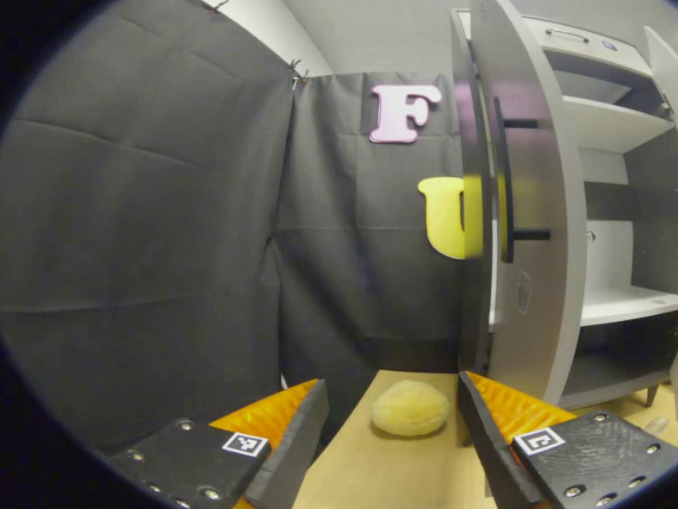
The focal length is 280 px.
Q1. Looking at this photo, what's the depth of the surface at (247, 207) in millimetres?
A1. Around 872 mm.

Q2. camera to the surface at (281, 179) distance pls
In millimetres, please.
A2. 1013 mm.

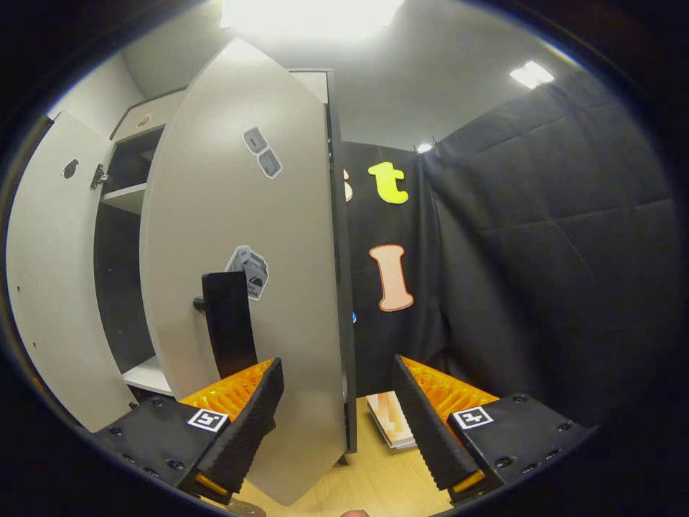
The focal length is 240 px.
Q3. Looking at this photo, what's the depth of the surface at (419, 182) in millimetres?
A3. Around 1139 mm.

Q4. camera to the surface at (482, 171) distance pls
In millimetres, please.
A4. 775 mm.

